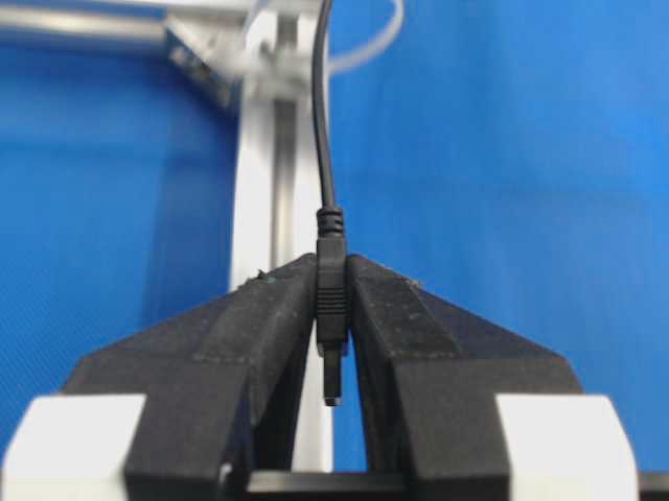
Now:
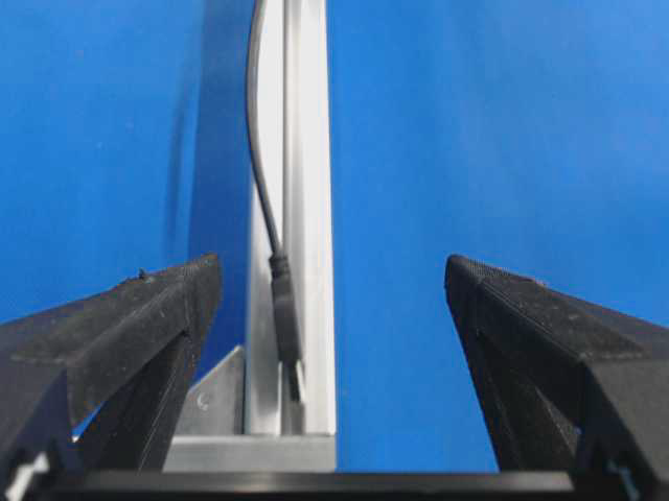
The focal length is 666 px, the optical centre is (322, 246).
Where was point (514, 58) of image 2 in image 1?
[617, 324]
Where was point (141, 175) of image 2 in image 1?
out of view
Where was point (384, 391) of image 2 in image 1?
out of view
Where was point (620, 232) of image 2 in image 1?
out of view
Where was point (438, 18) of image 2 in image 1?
[505, 264]
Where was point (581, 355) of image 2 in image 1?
on the gripper
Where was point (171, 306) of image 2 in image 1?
on the gripper
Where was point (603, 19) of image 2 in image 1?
out of view
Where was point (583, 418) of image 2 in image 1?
on the gripper
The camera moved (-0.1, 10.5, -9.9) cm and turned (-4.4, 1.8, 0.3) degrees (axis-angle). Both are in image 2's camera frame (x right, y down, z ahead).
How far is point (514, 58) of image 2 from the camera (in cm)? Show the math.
Match in image 1: (617, 324)
Lens distortion: small
Corrected for the turn = (617, 324) rotated by (4.4, -1.8, -0.3) degrees = (591, 270)
Disparity in y = 270 − 58 = 212 px
Pixels from centre = 270 − 246 = 24 px
Depth = (focal length × move down − pixels from centre × move ahead) ÷ disparity = (666 × 10.5 − 24 × (-9.9)) ÷ 212 = (6993 − (-237.6)) ÷ 212 = 7230.6 ÷ 212 = 34.1 cm
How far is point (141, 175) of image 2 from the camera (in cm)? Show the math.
Match in image 1: out of view, so can't triangulate
Depth by eye ≈ 27.5 cm
